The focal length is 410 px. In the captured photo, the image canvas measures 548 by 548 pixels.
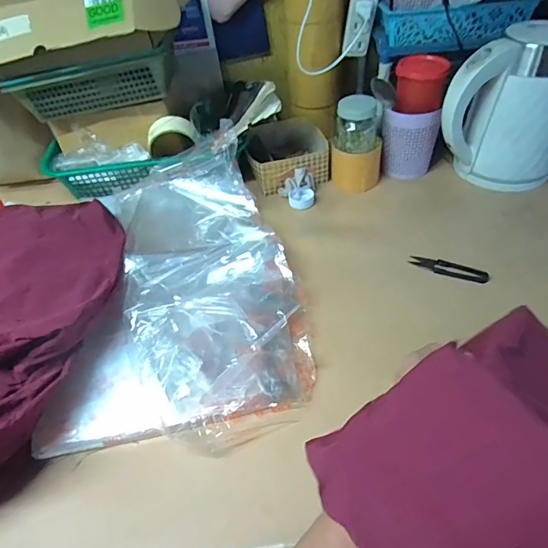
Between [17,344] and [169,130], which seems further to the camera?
[169,130]

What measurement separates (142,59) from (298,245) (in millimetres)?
350

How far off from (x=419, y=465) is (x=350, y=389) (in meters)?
0.28

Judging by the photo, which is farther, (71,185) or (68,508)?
(71,185)

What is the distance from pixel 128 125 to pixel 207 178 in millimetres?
164

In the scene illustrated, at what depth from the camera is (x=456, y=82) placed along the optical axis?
23.87 inches

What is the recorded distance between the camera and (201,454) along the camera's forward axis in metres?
0.42

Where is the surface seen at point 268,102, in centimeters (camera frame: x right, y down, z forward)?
(-0.8, -27.0, 65.2)

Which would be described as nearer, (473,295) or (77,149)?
(473,295)

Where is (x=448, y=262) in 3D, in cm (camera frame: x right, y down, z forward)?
(24.3, -1.5, 57.6)

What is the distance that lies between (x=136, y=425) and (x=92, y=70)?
1.634 feet

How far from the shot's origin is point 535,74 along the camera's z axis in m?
0.60

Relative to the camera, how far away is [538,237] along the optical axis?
596mm

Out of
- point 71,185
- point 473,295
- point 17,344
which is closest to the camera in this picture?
point 17,344

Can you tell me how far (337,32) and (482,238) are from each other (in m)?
0.43

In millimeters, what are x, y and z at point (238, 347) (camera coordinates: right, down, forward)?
(-40, 82, 465)

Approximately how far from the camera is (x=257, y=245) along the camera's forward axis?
1.860 ft

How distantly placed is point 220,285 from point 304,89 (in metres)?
0.46

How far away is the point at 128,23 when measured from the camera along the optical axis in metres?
0.52

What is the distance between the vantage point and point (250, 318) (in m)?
0.49

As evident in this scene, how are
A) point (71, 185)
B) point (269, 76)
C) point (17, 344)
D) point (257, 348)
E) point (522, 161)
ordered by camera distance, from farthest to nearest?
point (269, 76), point (71, 185), point (522, 161), point (257, 348), point (17, 344)

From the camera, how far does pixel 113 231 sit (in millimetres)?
574

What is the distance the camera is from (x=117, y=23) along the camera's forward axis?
1.720 feet
